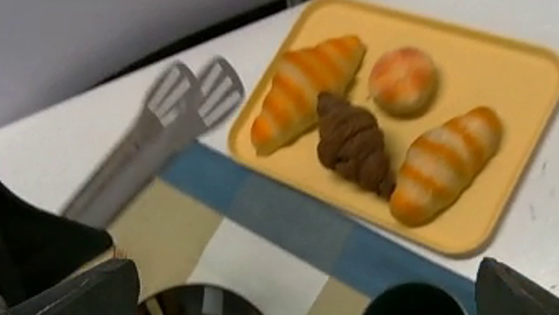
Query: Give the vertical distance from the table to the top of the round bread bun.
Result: About 38mm
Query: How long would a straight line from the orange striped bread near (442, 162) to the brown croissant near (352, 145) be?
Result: About 83mm
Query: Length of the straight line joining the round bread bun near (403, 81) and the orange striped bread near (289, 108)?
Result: About 118mm
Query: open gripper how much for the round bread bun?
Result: About 67mm
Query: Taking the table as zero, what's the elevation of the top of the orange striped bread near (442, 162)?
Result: About 39mm
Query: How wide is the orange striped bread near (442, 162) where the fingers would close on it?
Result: About 62mm
